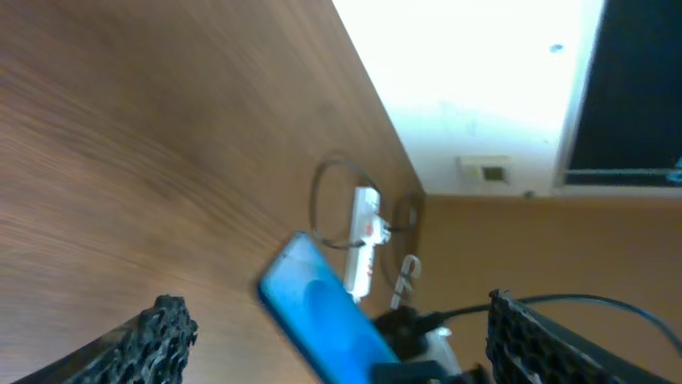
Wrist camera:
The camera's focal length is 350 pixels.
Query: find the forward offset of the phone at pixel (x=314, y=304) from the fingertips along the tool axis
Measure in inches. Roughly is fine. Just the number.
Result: 3
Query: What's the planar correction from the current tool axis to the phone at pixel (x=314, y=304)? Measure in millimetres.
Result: 15 left / 77 down
